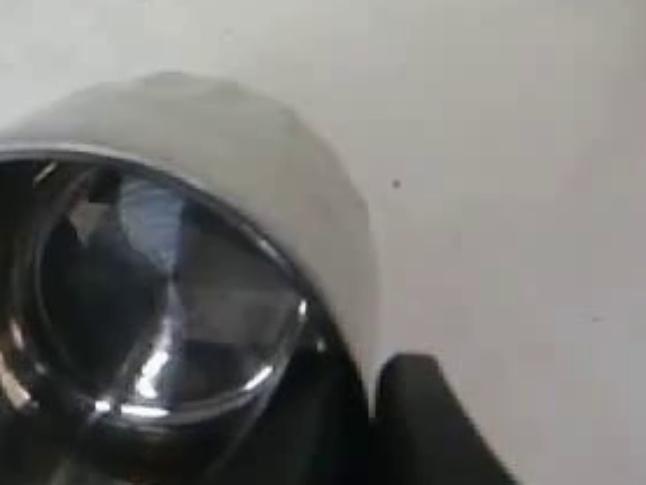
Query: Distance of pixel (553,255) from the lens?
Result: 25.6 cm.
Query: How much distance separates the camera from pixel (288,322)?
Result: 17.2 cm.
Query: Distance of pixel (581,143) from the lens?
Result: 25.6 cm.
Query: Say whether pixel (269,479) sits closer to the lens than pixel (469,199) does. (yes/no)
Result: Yes.
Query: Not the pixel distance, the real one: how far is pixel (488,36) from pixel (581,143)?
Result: 3.2 cm.
